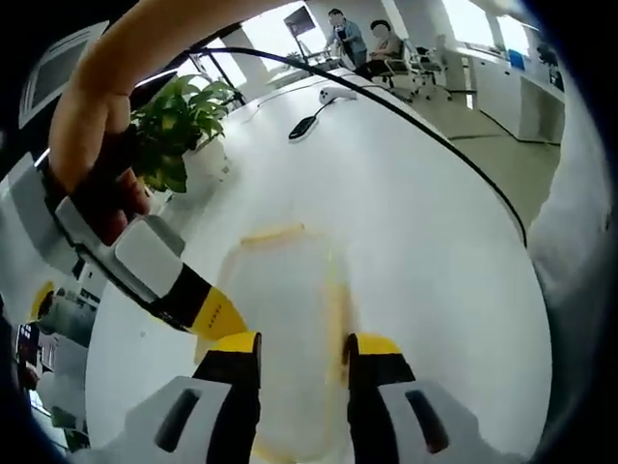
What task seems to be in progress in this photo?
Grippers with yellow tips appear to be handling a clear object on a white table.
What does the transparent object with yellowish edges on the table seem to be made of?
Clear plastic, it appears
What's the depth to the surface at (425,111)?
around 177.8 cm
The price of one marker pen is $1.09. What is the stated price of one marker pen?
The stated price of one marker pen is $1.09.
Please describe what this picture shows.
A wide-angle view shows grippers with yellow tips around a transparent object on a white table, with a leafy plant nearby and two people in the background of an office.
In this image, is the surface at (449,357) over 7 cm away from the camera?
yes
the surface at (275,361) further from lens than the container @ (291,309)
no
Distance of the plant @ (179,126) from the lens?
around 30.3 cm
